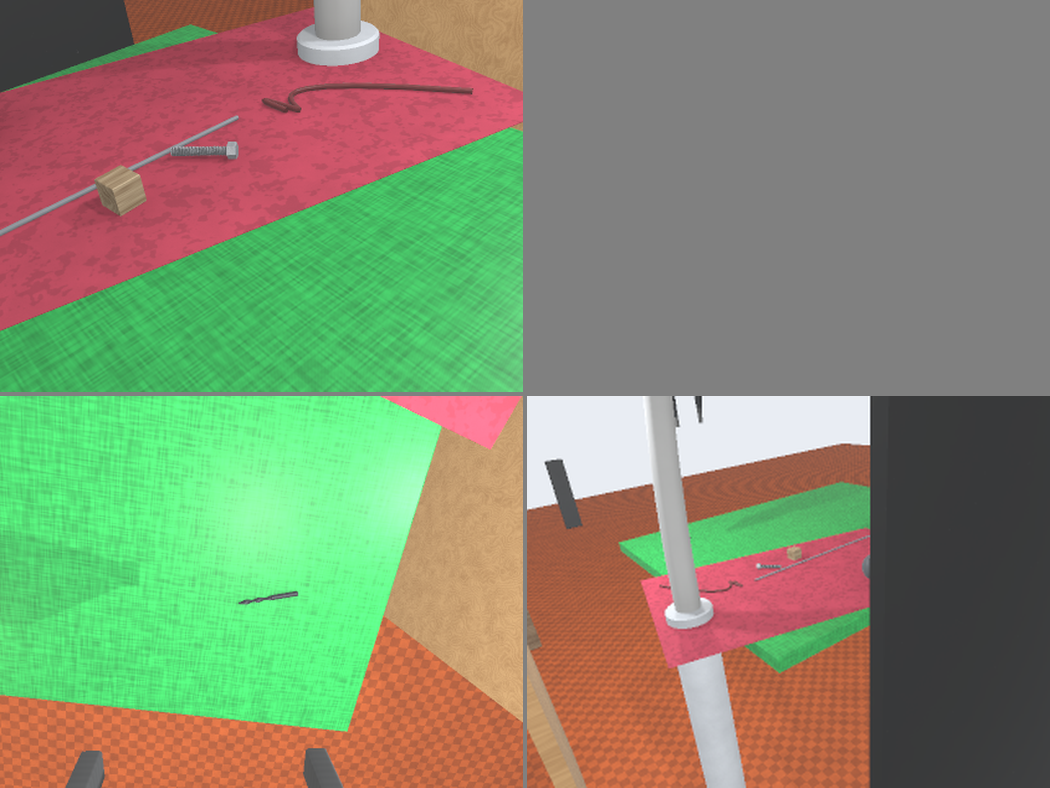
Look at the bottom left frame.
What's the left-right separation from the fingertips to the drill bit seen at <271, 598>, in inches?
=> Relative to the jaws, the side-to-side position of the drill bit seen at <271, 598> is 2.8in right.
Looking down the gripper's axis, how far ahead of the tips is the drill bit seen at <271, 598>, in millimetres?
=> Only counting the approach direction, the drill bit seen at <271, 598> is forward of the fingertip plane by 301mm.
